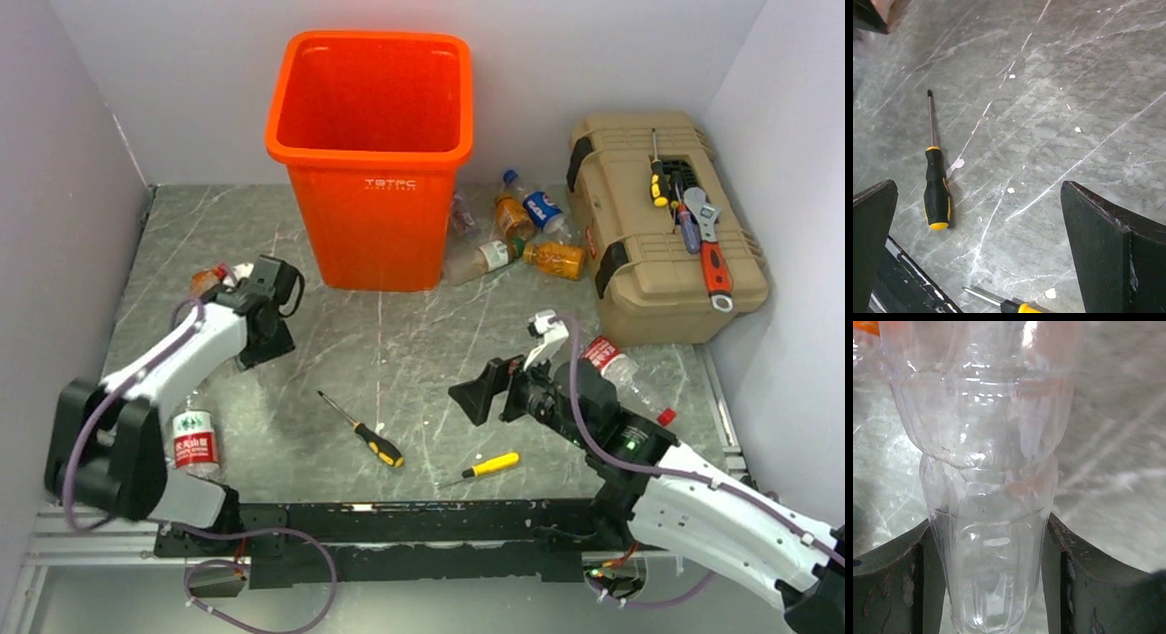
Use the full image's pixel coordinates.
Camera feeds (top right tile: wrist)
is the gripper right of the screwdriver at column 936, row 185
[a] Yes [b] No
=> [a]
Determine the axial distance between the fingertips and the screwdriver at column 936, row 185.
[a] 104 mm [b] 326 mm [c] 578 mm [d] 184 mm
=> [a]
